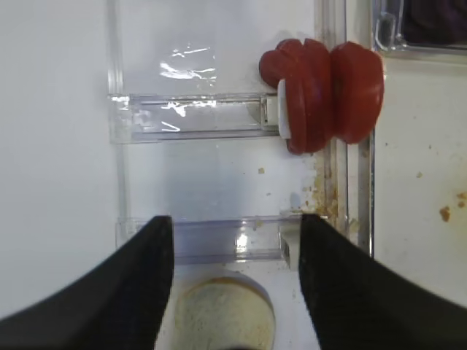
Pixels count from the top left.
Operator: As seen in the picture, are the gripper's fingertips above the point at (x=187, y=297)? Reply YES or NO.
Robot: YES
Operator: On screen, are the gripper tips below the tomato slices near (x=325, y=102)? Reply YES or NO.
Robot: YES
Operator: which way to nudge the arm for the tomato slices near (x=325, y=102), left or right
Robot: right
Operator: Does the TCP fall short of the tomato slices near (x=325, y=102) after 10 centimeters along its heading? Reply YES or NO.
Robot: YES
